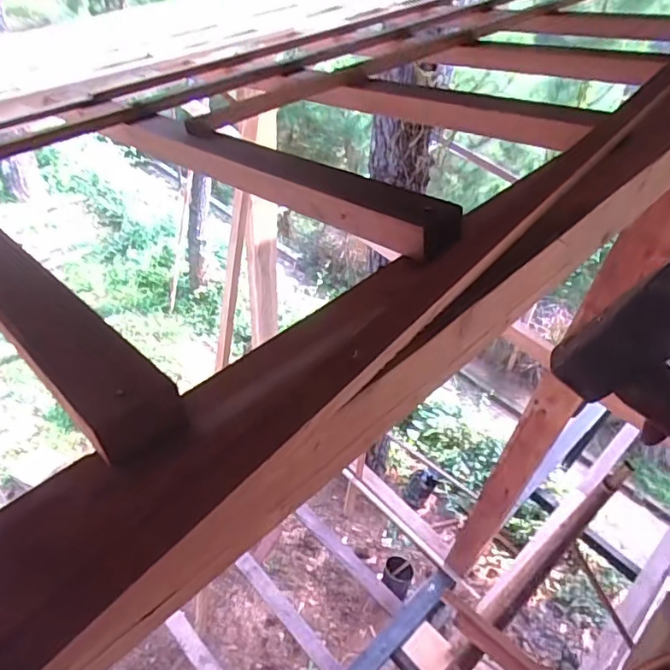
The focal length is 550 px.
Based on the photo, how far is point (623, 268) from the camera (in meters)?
1.444

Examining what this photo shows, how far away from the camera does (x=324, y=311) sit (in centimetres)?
55.4

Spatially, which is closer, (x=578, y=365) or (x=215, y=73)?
(x=578, y=365)

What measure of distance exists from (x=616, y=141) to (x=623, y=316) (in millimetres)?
587

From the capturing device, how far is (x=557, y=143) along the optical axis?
880 millimetres

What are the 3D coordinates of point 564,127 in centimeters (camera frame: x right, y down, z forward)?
(35.3, -31.9, 84.5)

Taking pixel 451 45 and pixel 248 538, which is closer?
pixel 248 538

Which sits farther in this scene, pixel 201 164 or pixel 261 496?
pixel 201 164

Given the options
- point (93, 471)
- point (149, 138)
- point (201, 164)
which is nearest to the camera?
point (93, 471)

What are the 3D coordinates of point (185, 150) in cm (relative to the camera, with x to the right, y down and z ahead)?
(-24.5, -30.2, 90.2)

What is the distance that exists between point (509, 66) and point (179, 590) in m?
1.339

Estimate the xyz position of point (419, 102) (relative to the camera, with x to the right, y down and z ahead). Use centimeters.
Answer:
(15.1, -41.6, 98.5)

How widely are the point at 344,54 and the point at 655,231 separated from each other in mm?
885

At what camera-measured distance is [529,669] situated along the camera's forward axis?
1.156 m

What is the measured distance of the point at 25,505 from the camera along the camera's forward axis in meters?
0.395

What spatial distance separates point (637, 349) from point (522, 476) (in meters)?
2.310

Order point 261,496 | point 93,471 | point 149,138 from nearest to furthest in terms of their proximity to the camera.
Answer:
point 93,471, point 261,496, point 149,138

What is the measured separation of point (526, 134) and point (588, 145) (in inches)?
4.98

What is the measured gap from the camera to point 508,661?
1173 mm

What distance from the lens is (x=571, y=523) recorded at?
1516 millimetres

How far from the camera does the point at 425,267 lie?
62.8 cm

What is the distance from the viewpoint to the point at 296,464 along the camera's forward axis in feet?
1.478

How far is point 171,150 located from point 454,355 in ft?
2.131
